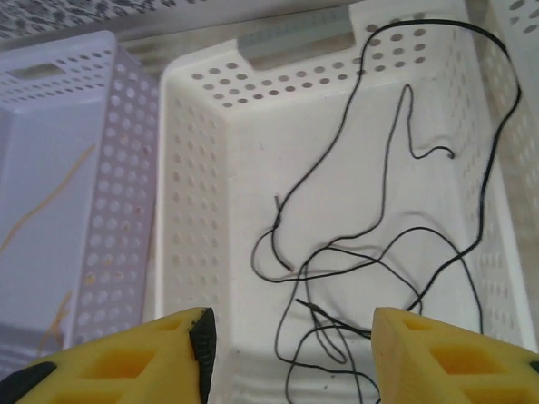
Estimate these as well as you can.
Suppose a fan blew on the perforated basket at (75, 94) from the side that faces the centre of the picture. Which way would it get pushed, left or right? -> Left
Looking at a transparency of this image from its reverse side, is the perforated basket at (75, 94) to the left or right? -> Right
